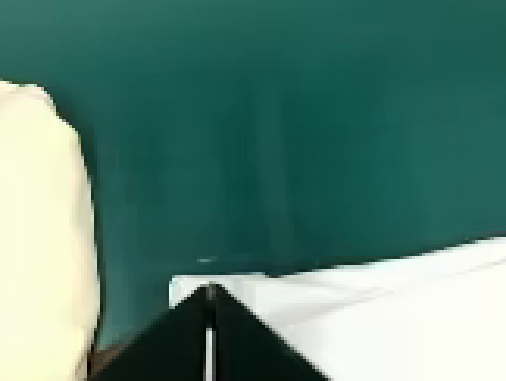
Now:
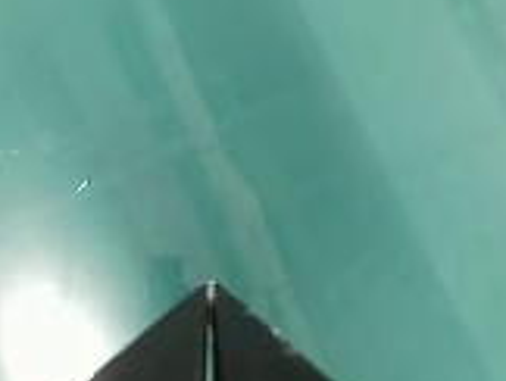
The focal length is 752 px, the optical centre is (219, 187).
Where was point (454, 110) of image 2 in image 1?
out of view
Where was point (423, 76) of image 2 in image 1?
out of view
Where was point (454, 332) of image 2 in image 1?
out of view
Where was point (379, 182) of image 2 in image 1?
out of view
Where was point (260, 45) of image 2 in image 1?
out of view
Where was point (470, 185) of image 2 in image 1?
out of view
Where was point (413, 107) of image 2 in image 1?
out of view
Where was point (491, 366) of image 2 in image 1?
out of view
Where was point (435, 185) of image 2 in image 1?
out of view
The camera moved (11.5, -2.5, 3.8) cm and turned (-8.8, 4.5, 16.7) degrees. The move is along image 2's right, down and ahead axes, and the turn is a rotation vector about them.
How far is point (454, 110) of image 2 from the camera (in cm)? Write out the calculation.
Same point in image 1: out of view, so can't triangulate
Depth ≈ 44.6 cm
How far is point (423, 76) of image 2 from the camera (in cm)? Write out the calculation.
Same point in image 1: out of view, so can't triangulate
Depth ≈ 44.8 cm
